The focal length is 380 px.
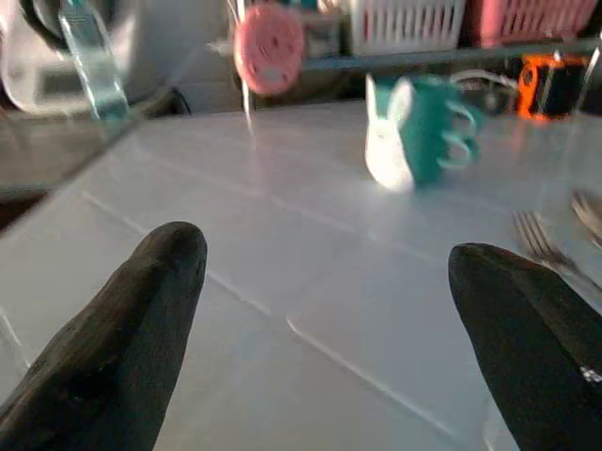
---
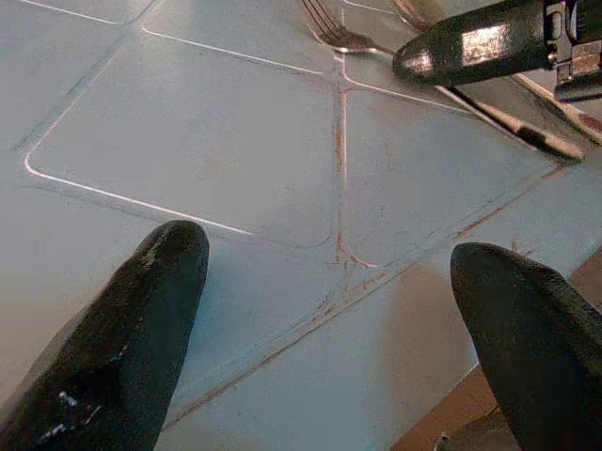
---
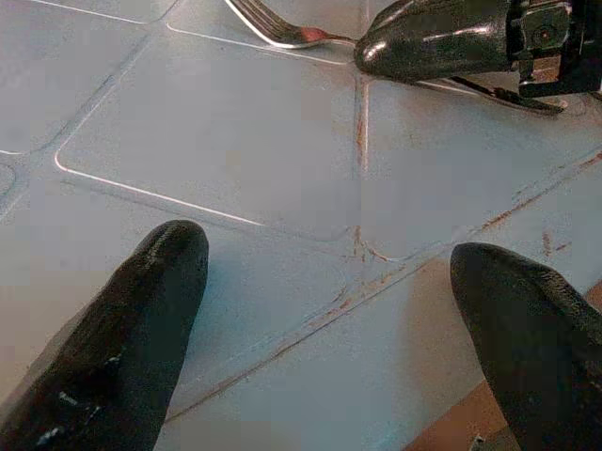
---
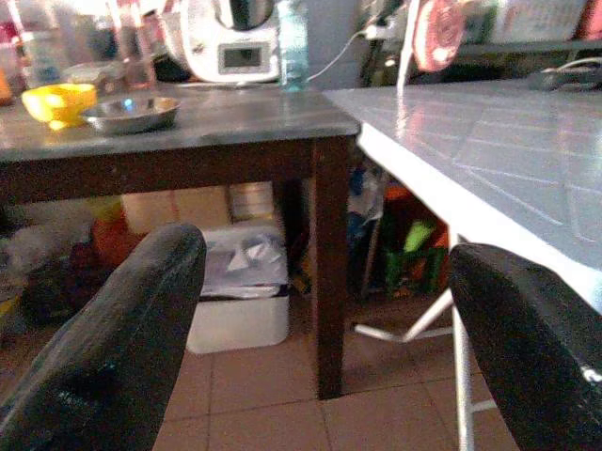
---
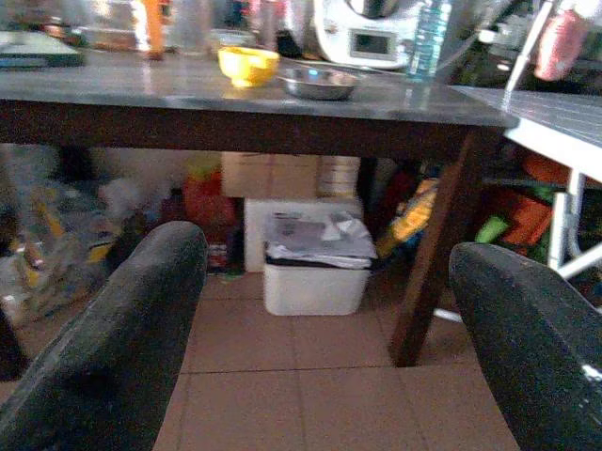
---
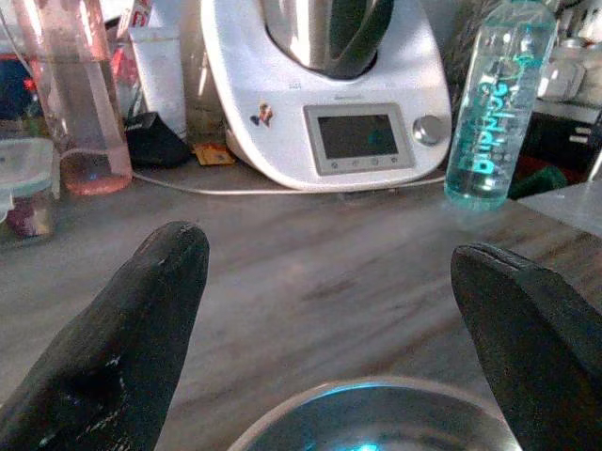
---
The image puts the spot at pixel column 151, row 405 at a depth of 6.9cm.
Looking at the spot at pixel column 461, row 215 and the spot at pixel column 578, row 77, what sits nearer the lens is the spot at pixel column 461, row 215.
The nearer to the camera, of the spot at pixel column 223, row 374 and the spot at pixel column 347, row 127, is the spot at pixel column 223, row 374.
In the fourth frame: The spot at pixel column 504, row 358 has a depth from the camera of 7.8cm.
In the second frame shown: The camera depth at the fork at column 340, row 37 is 21.0cm.
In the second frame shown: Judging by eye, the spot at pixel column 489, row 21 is 15.6cm from the camera.
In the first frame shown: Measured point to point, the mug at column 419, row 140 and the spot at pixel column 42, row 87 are 83.7cm apart.
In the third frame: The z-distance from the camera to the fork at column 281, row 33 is 19.1cm.
